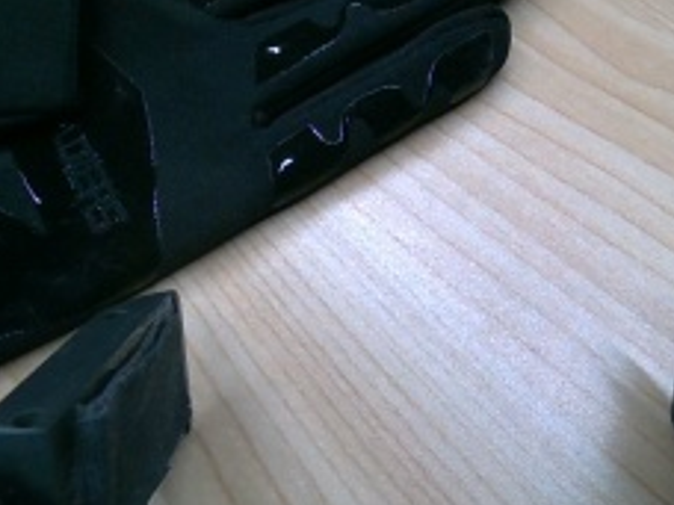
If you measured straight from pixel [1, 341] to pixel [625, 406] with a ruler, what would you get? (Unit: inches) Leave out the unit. 4.2
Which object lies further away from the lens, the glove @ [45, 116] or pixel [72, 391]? glove @ [45, 116]
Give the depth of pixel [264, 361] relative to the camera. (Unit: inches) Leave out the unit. 4.3
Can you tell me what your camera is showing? A dark glove with shiny patches lies on a light wood-grain surface, with part of a dark gripper finger at the lower left.
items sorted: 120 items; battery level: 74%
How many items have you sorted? 120 items
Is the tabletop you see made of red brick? No, it has a light wood-grain look.
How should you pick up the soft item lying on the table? Pinch a fold of its fabric firmly and lift it slowly, since it is soft and can bend.
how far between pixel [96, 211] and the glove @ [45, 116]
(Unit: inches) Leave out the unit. 0.9
